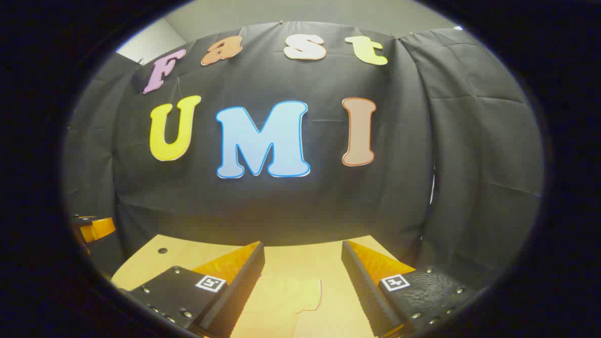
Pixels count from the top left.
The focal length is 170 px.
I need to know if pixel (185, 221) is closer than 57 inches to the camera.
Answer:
yes
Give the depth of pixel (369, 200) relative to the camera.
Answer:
roughly 27.0 inches
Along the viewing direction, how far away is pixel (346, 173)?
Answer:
roughly 26.1 inches
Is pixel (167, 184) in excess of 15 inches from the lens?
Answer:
yes
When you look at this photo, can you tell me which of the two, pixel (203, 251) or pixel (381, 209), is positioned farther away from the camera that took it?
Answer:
pixel (381, 209)
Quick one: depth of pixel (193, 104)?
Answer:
roughly 22.5 inches
